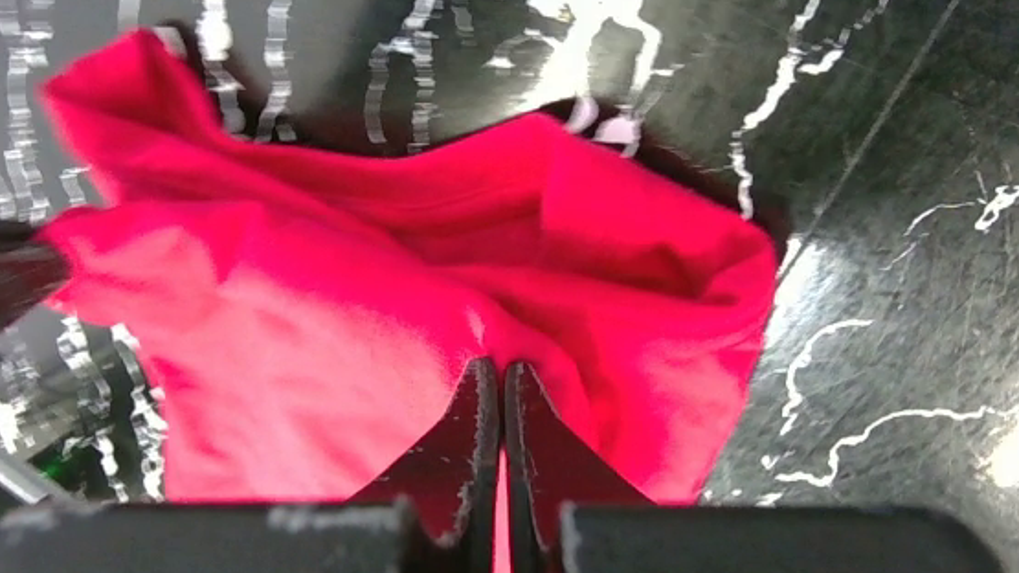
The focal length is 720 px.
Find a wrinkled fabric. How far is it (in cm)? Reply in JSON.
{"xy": [338, 329], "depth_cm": 18.5}
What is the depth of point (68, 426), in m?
0.392
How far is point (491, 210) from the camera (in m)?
0.187
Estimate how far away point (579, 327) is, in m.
0.168
